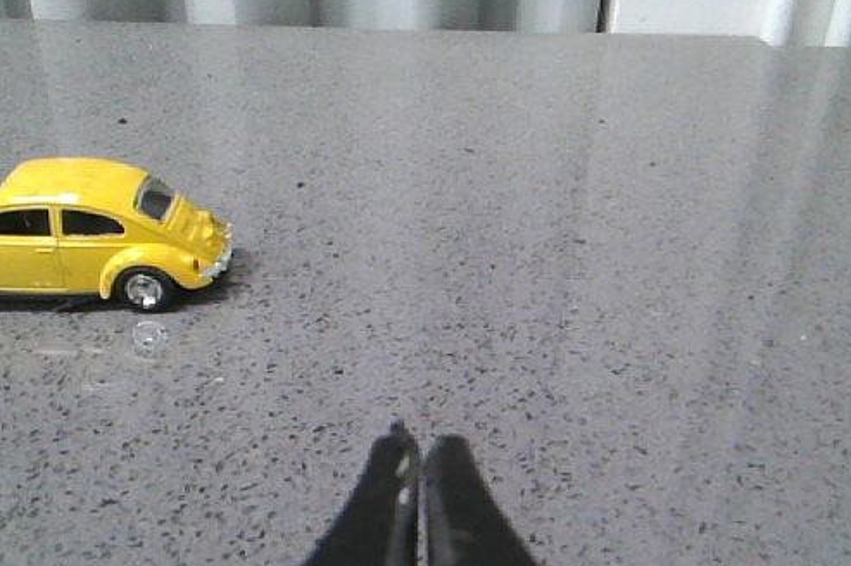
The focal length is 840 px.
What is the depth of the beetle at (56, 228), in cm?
29.2
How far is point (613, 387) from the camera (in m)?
0.253
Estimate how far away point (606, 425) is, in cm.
23.7
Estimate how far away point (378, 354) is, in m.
0.264
